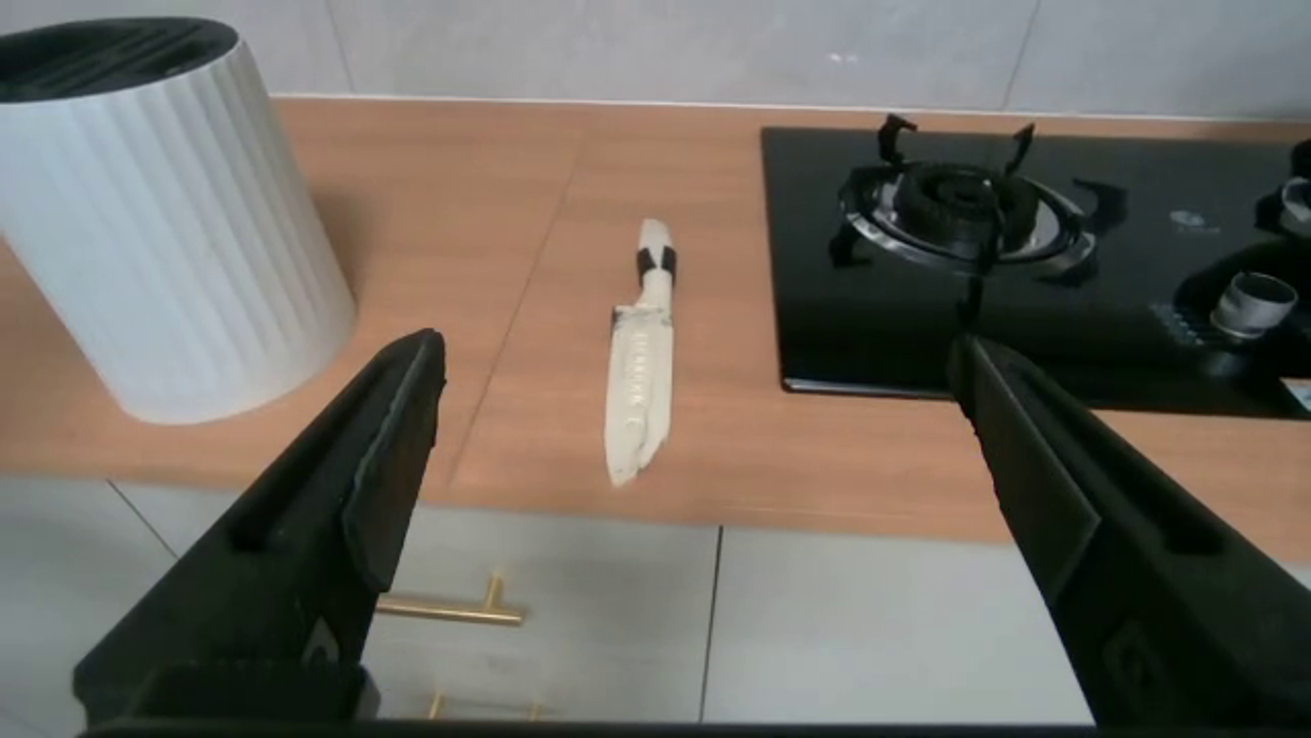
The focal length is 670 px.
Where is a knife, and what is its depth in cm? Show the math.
Pixel: (642, 353)
Opposite edges: (610, 351), (673, 354)
Size in the image = √((673 - 610)² + (354 - 351)²) = 63 px
Real size ≈ 4.1 cm
Depth = focal length · real size / size in the image = 670 · 4.1 / 63 = 43.6 cm
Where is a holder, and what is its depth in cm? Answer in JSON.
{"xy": [164, 208], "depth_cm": 32.5}
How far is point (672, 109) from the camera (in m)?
0.792
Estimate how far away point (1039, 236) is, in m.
0.546
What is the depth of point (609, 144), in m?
0.710
